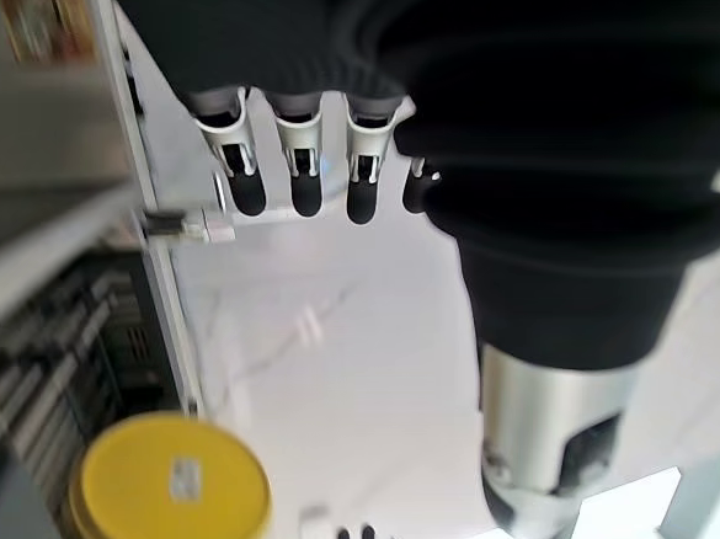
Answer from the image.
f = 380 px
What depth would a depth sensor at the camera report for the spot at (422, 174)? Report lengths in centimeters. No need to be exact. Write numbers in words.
fifteen centimetres
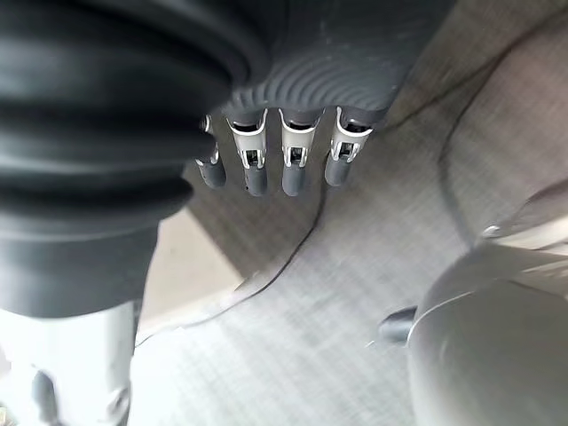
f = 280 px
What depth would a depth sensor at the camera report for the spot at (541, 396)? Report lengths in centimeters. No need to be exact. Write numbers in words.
twelve centimetres
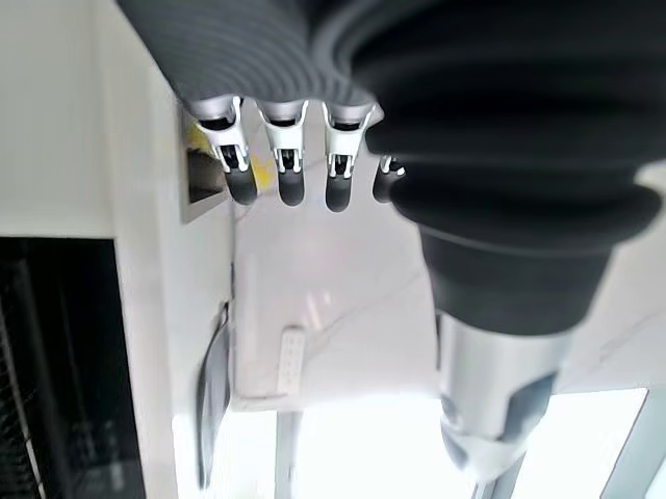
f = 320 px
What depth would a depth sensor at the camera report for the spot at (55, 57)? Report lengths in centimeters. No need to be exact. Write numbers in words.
twenty-eight centimetres
